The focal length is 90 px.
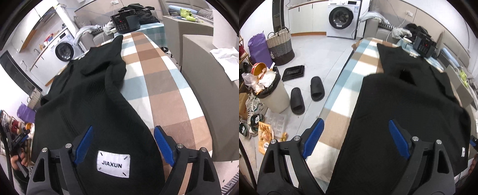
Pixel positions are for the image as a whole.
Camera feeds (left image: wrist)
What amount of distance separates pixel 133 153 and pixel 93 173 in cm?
8.6

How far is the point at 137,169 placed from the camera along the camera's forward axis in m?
0.113

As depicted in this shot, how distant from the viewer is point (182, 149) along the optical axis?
64 millimetres

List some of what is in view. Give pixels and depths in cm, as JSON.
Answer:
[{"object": "white JIAXUN label", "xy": [113, 163], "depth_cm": 12.9}]

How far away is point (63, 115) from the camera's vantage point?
238 mm

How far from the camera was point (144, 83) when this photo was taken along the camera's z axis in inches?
8.02

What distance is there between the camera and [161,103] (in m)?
0.164

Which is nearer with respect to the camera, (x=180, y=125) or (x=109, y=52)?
(x=180, y=125)

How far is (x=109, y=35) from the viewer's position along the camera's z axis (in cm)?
129.5

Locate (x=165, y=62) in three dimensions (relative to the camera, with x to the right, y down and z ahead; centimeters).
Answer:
(11.5, -11.4, 21.6)

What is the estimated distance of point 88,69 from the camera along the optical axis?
0.301 metres

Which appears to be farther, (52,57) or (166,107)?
(52,57)

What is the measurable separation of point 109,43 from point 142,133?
0.479 m

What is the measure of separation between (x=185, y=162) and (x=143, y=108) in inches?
5.09

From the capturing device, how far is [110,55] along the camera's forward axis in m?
0.284

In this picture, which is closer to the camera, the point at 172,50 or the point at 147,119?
the point at 147,119

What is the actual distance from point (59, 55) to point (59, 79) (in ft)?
6.365

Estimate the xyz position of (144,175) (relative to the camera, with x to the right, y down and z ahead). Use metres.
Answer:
(0.030, 0.107, 0.105)
